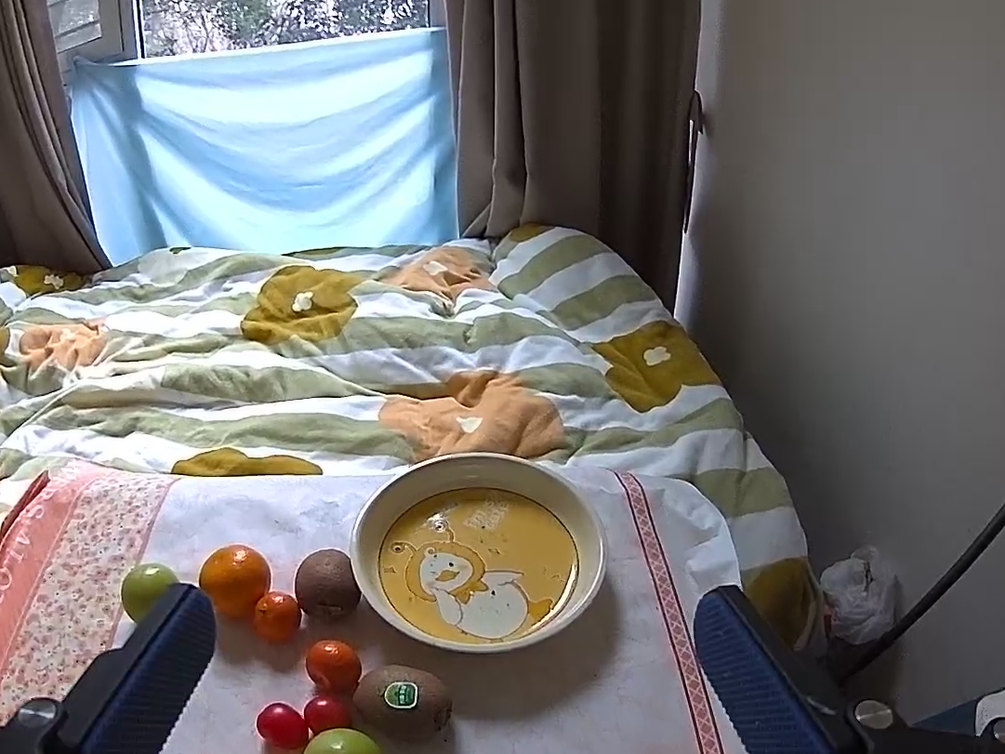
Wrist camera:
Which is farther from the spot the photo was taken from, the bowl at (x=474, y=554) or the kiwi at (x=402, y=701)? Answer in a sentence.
My answer is the bowl.
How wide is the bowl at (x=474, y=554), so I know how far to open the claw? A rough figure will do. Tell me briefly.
The bowl at (x=474, y=554): about 8 inches.
